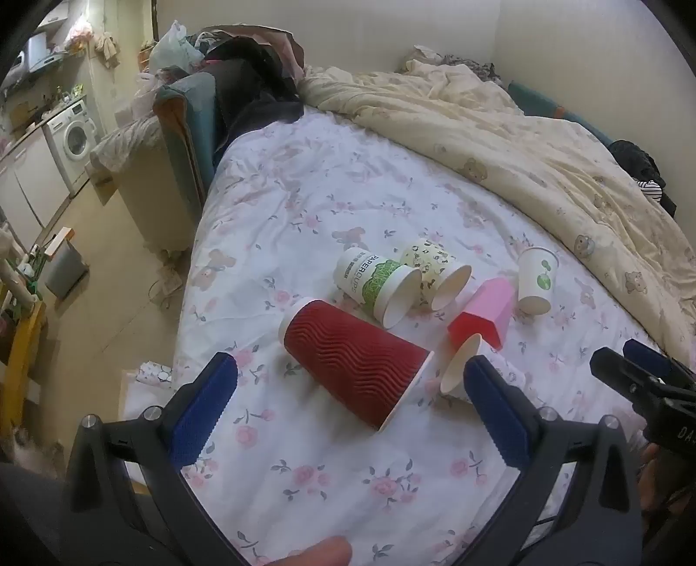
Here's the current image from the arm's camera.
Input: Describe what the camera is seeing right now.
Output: Several cups, mostly lying on their sides, are spread over a floral bedsheet in front of a gripper, with a rumpled blanket behind and a washing machine off to the left.
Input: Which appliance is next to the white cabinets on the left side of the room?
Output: Washer
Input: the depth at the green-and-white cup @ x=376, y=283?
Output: About 10.5 in
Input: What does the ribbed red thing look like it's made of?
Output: Paper or cardboard
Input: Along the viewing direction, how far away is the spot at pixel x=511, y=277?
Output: About 14.6 in
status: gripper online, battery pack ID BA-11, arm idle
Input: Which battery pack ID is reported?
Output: BA-11
